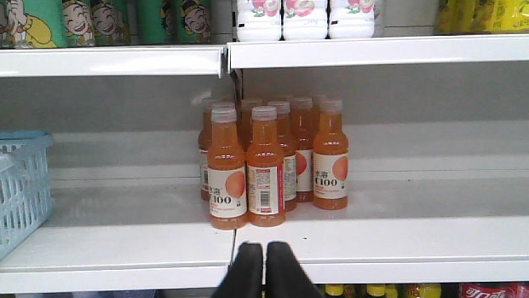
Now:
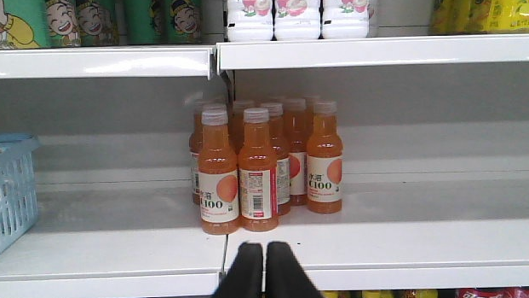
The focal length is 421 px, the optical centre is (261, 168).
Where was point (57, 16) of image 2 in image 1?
[73, 17]
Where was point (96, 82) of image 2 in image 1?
[108, 81]
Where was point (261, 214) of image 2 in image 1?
[269, 210]
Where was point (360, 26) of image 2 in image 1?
[366, 27]
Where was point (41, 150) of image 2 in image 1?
[54, 147]
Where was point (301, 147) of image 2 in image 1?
[307, 144]
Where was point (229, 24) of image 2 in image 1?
[239, 24]
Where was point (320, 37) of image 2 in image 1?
[327, 37]
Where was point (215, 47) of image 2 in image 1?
[225, 46]
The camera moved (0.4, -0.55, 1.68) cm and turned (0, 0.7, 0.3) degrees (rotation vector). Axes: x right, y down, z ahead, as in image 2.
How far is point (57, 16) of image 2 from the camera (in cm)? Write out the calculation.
Same point in image 1: (73, 17)
Lens distortion: small
Without the rotation = (73, 17) rotated by (0, -0.7, -0.3) degrees = (66, 17)
Disparity in x = 66 - 57 = 9 px, too small to triangulate
Depth by eye ~ 57.6 cm
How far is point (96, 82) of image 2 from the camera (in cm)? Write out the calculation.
Same point in image 1: (108, 81)
Lens distortion: small
Without the rotation = (108, 81) rotated by (0, -0.7, -0.3) degrees = (102, 81)
Disparity in x = 102 - 96 = 6 px, too small to triangulate
Depth by eye ~ 83.1 cm
